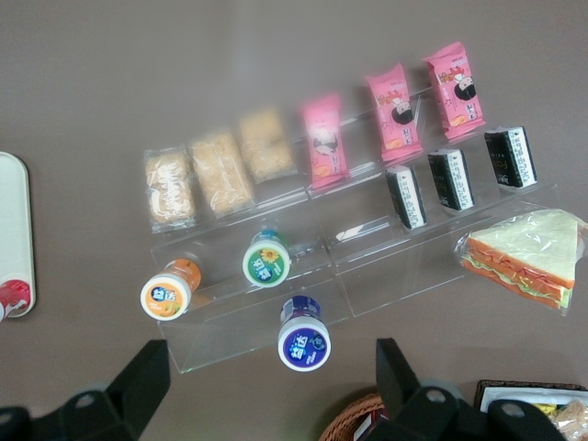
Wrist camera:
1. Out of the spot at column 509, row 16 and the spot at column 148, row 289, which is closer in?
the spot at column 148, row 289
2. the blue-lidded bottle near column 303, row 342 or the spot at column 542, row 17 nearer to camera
The blue-lidded bottle near column 303, row 342, it seems.
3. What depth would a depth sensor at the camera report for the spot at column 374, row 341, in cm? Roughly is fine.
Roughly 62 cm from the viewpoint.
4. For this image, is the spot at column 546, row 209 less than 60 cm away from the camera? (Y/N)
Y
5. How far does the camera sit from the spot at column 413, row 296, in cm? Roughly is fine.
It's about 61 cm away.
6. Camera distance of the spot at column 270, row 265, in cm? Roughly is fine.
Its depth is about 41 cm.
